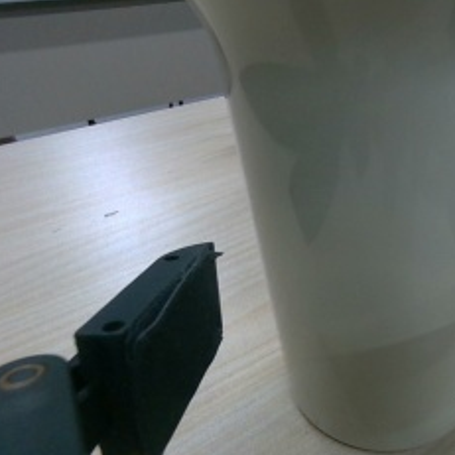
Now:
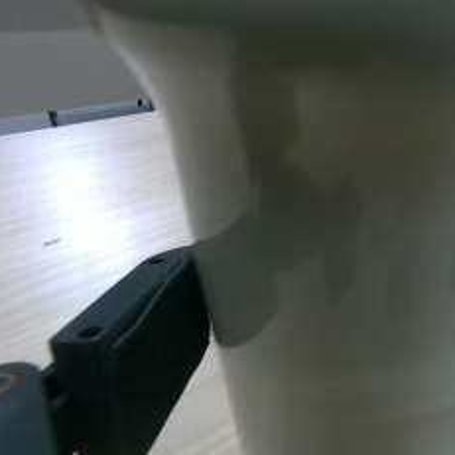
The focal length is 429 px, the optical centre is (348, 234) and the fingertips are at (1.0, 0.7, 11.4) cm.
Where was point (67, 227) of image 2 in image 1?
[123, 201]
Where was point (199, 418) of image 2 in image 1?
[248, 338]
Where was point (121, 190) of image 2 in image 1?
[165, 170]
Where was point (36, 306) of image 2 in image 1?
[102, 263]
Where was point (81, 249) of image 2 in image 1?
[137, 218]
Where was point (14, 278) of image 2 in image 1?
[85, 242]
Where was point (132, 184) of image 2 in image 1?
[175, 164]
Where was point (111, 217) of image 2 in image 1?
[159, 192]
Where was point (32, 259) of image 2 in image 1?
[95, 227]
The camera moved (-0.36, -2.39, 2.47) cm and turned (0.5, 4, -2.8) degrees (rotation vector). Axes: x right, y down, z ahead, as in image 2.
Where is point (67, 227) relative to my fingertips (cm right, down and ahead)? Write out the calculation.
In image 1: (123, 201)
Lens distortion: small
With the camera's turn undone = (123, 201) rotated by (-0.5, -4, 2.8) degrees = (85, 191)
Shift in y = 191 - 227 = -36 px
Pixels from centre = 191 - 234 = -43 px
Depth = (focal length * move down - pixels from centre * move ahead) / shift = (429 * (-2.39) - (-43) * 2.47) / (-36) = (-1025.31 - (-106.21)) / (-36) = -919.1 / (-36) = 25.5 cm
Right of the camera ≈ -16.9 cm
Down from the camera ≈ -0.4 cm
Offset = (right, down, depth) - fingertips = (-16.9, -0.4, 25.5) - (1.0, 0.7, 11.4) = (-17.9, -1.1, 14.1) cm
Between the fingers? no
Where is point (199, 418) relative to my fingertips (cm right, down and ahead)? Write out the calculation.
In image 1: (248, 338)
Lens distortion: small
With the camera's turn undone = (248, 338) rotated by (-0.5, -4, 2.8) degrees = (210, 338)
Shift in y = 338 - 418 = -80 px
Pixels from centre = 338 - 234 = 104 px
Depth = (focal length * move down - pixels from centre * move ahead) / shift = (429 * (-2.39) - 104 * 2.47) / (-80) = (-1025.31 - 256.88) / (-80) = -1282.19 / (-80) = 16.0 cm
Right of the camera = (x - centre x) * depth / focal length = (199 - 348) * 16.0 / 429 = -5.6 cm
Down from the camera = (y - centre y) * depth / focal length = (418 - 234) * 16.0 / 429 = 6.9 cm
Offset = (right, down, depth) - fingertips = (-5.6, 6.9, 16.0) - (1.0, 0.7, 11.4) = (-6.6, 6.2, 4.6) cm
Between the fingers? no
